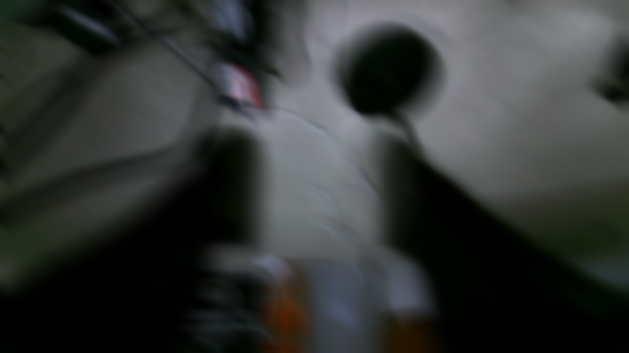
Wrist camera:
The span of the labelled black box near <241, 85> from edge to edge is ten centimetres.
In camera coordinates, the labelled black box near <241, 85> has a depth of fifty-eight centimetres.
